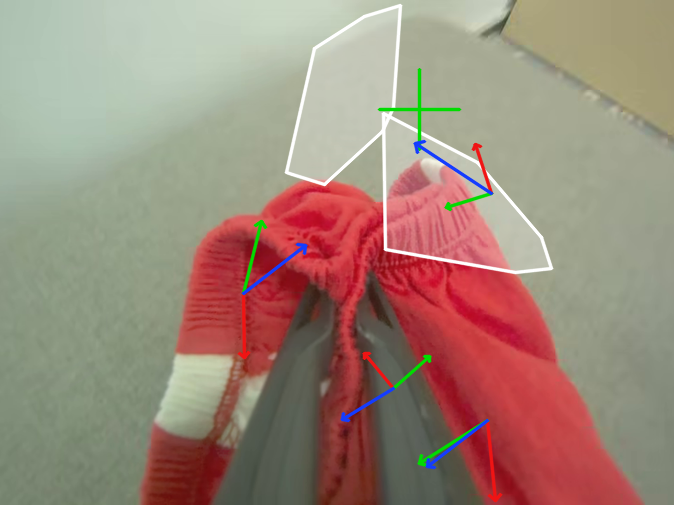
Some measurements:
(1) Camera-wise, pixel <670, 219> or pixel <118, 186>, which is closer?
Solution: pixel <118, 186>
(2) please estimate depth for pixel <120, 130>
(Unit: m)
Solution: 0.356 metres
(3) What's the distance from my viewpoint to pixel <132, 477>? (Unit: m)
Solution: 0.133 metres
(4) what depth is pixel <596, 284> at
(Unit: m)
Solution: 0.240 metres
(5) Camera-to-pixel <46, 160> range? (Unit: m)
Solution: 0.320 metres
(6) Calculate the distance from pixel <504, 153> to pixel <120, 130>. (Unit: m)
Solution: 0.384 metres
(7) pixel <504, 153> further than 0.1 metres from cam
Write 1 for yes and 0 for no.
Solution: 1
